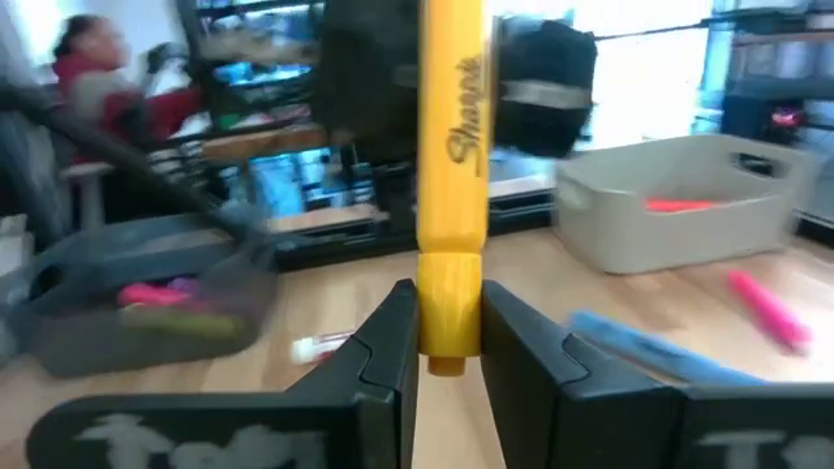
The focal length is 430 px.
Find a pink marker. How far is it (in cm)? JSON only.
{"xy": [777, 319], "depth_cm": 28.5}
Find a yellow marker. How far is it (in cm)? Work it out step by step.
Pixel: (456, 76)
Edges: (419, 186), (487, 188)
Size in pixels = √((487 − 419)² + (188 − 186)²) = 68 px
Real size ≈ 1.6 cm
Depth = focal length × real size ÷ size in pixels = 430 × 1.6 ÷ 68 = 10.1 cm
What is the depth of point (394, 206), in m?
0.46
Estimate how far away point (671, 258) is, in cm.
36.6
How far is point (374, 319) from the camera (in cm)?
8.2
